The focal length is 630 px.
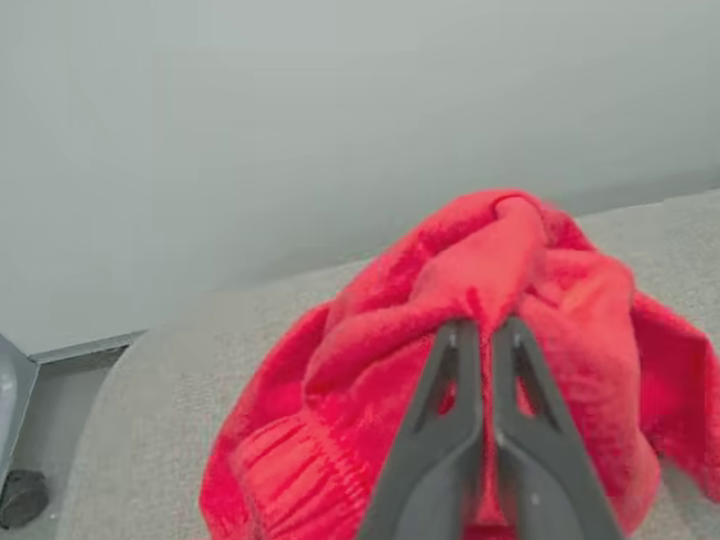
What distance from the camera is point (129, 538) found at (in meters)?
0.365

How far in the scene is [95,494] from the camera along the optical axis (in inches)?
15.76

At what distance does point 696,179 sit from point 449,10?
37.8 centimetres

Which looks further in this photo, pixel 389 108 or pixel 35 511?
pixel 35 511

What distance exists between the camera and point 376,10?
1.810 feet

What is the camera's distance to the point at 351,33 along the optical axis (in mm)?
567

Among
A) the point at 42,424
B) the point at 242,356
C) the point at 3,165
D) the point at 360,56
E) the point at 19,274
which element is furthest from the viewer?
the point at 42,424

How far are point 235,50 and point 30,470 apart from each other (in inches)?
22.88

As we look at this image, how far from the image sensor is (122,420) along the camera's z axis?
1.418 feet

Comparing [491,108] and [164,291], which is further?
[164,291]

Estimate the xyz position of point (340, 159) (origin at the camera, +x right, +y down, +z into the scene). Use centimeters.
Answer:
(-1.8, -11.3, 66.8)

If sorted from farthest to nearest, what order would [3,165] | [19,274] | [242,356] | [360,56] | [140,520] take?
1. [19,274]
2. [3,165]
3. [360,56]
4. [242,356]
5. [140,520]

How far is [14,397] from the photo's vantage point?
2.794ft

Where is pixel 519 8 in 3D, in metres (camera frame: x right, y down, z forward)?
(0.141, -0.235, 0.549)

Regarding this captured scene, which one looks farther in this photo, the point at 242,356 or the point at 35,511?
the point at 35,511

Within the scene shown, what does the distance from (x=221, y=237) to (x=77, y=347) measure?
0.277 metres

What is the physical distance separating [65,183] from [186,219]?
0.367 feet

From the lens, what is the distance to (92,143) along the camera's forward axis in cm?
64.4

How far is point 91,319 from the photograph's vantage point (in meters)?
0.838

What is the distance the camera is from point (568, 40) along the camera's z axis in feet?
1.878

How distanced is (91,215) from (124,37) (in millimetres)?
211

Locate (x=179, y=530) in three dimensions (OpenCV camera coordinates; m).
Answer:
(-0.094, 0.138, 0.353)

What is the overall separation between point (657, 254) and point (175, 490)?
0.323 meters
